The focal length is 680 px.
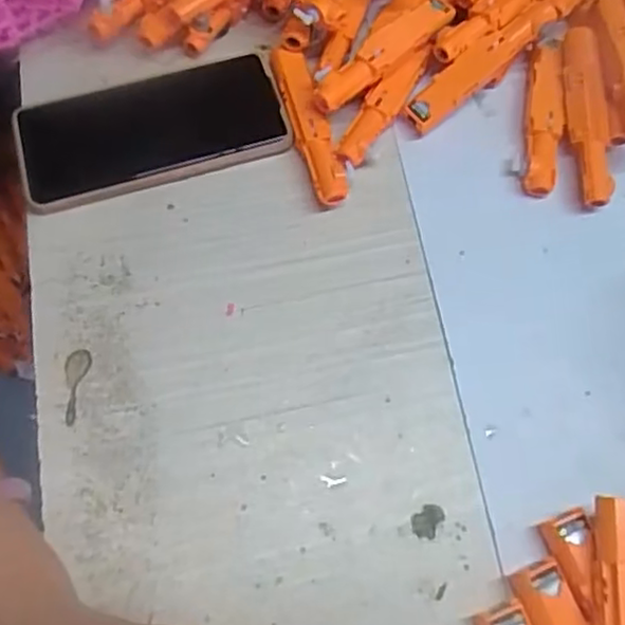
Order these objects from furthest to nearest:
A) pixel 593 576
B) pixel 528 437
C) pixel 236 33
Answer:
pixel 236 33 → pixel 528 437 → pixel 593 576

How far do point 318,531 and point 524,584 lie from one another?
0.10 m

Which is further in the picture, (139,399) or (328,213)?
(328,213)

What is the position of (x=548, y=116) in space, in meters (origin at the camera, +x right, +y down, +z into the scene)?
(0.152, -0.126, 0.425)

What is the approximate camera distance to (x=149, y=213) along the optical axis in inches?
16.00

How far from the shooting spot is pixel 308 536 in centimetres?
36.2

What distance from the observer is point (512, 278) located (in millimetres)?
408

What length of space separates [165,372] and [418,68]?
251 mm

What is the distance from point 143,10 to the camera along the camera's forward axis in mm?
420

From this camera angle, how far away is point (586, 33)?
0.43m

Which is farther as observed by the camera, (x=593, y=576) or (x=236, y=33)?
(x=236, y=33)

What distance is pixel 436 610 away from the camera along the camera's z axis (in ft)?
1.17

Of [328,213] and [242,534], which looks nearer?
[242,534]

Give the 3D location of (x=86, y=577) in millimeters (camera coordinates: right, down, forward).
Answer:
(-108, 123, 350)

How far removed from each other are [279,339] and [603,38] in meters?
0.29

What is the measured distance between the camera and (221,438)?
1.219 ft

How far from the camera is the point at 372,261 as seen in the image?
1.342 ft

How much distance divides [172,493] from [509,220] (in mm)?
249

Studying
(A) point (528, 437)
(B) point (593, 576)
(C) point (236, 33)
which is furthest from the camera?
(C) point (236, 33)

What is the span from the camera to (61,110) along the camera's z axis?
0.42 m

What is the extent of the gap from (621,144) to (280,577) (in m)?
0.33

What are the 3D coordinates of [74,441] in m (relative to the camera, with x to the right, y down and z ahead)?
(-0.123, 0.064, 0.366)

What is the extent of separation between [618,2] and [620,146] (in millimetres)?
96
